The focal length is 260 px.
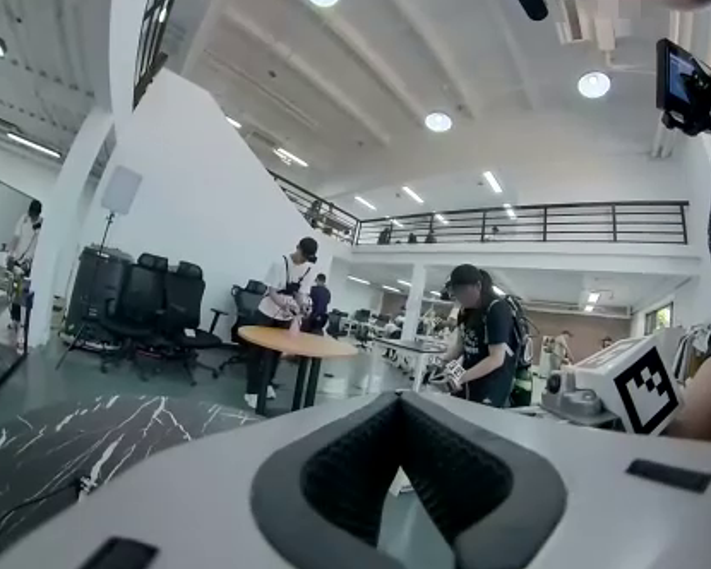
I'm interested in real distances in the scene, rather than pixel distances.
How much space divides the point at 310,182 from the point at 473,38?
7151 millimetres

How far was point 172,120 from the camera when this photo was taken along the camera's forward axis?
2.992 meters

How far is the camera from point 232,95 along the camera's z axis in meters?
6.212

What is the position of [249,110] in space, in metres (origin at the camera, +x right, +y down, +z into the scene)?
(-3.380, -5.171, 6.763)

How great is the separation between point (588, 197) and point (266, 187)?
20.043ft

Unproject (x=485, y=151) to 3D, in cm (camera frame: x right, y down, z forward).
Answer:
(299.5, -313.9, 512.0)

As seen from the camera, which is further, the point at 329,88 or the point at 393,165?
the point at 393,165

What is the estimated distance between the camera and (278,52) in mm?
4534

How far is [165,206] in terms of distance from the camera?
3.119 metres

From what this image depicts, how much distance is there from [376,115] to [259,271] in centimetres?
510.6

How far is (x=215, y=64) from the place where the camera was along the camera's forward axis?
5.123m

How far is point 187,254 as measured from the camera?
11.026ft

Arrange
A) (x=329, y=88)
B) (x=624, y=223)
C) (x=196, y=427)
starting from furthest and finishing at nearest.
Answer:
(x=329, y=88) > (x=624, y=223) > (x=196, y=427)

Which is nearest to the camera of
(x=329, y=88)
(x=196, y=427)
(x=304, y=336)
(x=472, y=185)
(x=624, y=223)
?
(x=196, y=427)

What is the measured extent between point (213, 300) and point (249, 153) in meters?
2.362

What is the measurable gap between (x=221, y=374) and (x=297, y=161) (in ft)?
26.041

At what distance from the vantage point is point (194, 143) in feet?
10.677

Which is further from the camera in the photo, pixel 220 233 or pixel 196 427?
pixel 220 233

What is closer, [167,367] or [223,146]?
[167,367]

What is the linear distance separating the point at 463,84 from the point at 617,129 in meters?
3.414

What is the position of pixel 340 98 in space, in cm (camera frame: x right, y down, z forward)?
(-51.4, -460.4, 558.2)

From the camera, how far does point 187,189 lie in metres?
3.290

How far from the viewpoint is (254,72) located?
5358mm
